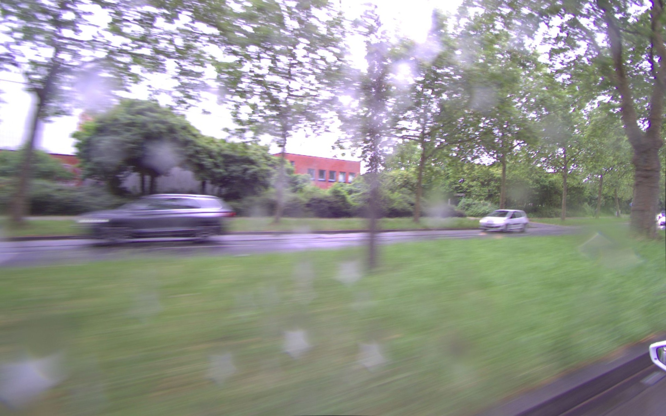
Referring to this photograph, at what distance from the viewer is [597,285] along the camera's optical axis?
5096 mm

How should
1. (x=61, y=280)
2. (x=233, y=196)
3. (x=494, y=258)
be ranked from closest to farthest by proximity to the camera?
(x=61, y=280) < (x=494, y=258) < (x=233, y=196)

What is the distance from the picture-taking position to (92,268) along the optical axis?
20.8ft

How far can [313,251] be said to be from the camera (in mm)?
7477

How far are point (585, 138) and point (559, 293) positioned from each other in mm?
31662

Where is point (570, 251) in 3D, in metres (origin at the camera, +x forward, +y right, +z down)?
(8.07, 5.54, 0.92)

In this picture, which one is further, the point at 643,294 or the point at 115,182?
the point at 115,182

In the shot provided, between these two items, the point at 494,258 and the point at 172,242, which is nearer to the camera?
the point at 494,258

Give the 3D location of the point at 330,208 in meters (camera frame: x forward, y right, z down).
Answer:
(27.16, -0.42, -0.18)

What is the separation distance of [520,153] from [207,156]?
112 feet

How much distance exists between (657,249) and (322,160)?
3393cm

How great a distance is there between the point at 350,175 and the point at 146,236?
28989 mm

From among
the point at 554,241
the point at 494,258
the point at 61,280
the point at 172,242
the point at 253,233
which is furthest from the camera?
the point at 253,233

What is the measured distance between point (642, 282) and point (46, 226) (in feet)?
62.1

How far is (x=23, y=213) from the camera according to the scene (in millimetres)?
13189

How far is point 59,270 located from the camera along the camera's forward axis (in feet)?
19.4

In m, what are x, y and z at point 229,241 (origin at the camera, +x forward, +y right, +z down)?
(12.25, -3.81, 1.08)

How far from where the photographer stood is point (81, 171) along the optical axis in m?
21.5

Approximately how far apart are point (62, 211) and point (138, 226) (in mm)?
11957

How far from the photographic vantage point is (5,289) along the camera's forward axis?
469 centimetres

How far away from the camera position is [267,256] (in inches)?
289

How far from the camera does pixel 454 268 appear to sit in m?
5.85

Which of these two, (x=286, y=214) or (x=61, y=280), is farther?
(x=286, y=214)
